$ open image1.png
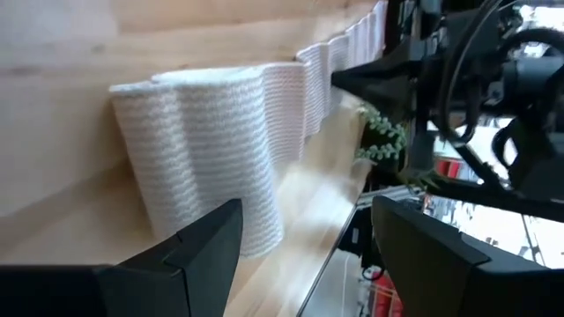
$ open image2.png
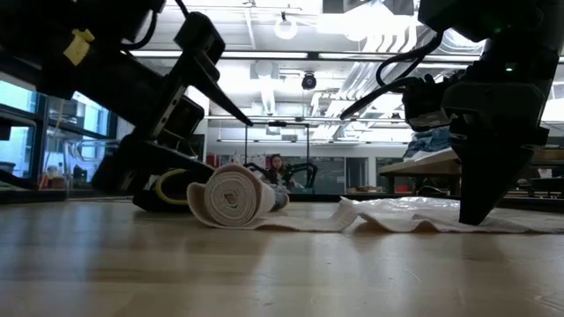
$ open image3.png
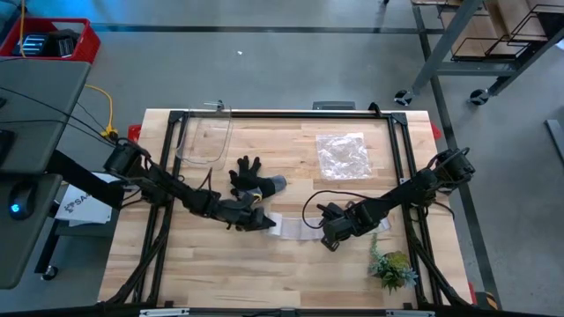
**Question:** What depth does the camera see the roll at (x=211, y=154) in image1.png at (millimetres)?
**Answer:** From the look of it, the roll at (x=211, y=154) in image1.png is 111 millimetres from the camera.

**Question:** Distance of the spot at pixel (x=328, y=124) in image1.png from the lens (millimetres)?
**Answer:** The spot at pixel (x=328, y=124) in image1.png lies at roughly 315 millimetres from the camera.

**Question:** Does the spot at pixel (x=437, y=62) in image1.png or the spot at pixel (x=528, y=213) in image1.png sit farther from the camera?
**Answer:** Of the spot at pixel (x=437, y=62) in image1.png and the spot at pixel (x=528, y=213) in image1.png, the more remote from the camera is the spot at pixel (x=528, y=213) in image1.png.

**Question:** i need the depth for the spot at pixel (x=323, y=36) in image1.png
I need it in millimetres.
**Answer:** Along the camera's viewing axis, the spot at pixel (x=323, y=36) in image1.png is 262 millimetres out.

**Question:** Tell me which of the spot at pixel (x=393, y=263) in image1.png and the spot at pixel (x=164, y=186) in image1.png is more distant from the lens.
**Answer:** As for the spot at pixel (x=393, y=263) in image1.png and the spot at pixel (x=164, y=186) in image1.png, the farther away is the spot at pixel (x=164, y=186) in image1.png.

